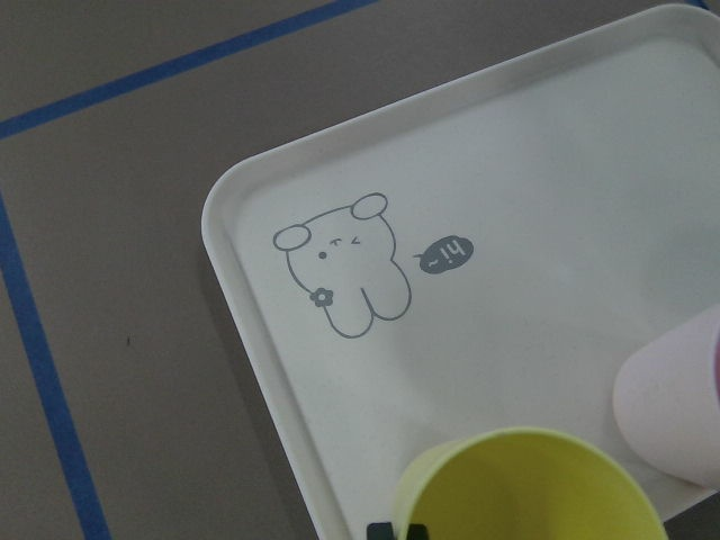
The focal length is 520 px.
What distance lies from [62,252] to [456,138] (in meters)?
0.20

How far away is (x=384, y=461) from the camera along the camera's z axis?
0.23m

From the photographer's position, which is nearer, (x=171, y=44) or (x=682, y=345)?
(x=682, y=345)

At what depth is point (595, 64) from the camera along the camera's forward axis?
0.955 feet

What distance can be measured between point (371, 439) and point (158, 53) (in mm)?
231

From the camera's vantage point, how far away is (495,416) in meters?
0.23

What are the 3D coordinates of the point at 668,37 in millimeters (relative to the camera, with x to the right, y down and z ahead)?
(177, -135, 298)

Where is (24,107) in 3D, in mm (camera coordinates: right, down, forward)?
(-176, -87, 272)

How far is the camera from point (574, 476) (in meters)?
0.20

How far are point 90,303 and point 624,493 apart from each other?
238mm

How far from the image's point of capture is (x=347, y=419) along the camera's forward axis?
0.760ft

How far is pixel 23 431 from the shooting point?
226mm

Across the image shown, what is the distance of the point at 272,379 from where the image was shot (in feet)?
0.77

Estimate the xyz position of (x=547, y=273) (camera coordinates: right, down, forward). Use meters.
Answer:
(0.091, 0.000, 0.255)

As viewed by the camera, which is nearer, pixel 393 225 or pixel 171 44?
pixel 393 225

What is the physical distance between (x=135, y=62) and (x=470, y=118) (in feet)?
0.60

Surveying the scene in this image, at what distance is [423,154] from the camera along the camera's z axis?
0.27 m

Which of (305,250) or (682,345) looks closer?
(682,345)

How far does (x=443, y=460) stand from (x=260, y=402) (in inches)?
3.39

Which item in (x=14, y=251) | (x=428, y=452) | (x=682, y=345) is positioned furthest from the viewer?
(x=14, y=251)

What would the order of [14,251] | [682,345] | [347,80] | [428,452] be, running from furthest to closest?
1. [347,80]
2. [14,251]
3. [428,452]
4. [682,345]

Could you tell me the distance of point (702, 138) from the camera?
0.28 meters

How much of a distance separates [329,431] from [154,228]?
128 millimetres
